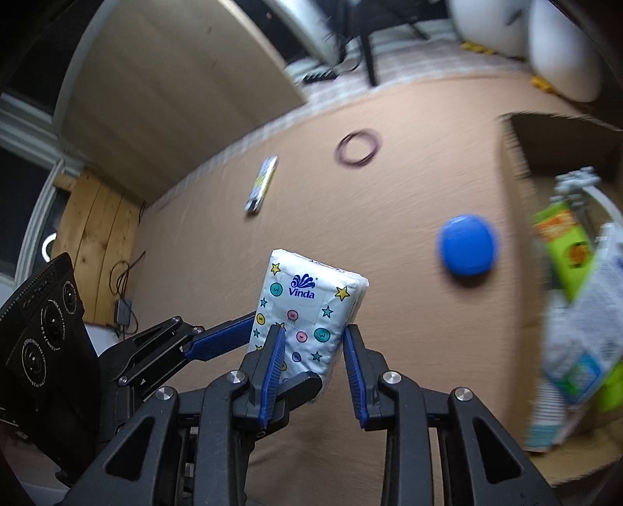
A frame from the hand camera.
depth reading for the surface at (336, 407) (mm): 184
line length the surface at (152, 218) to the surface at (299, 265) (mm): 608
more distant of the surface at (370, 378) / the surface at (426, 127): surface at (426, 127)
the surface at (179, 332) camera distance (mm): 137
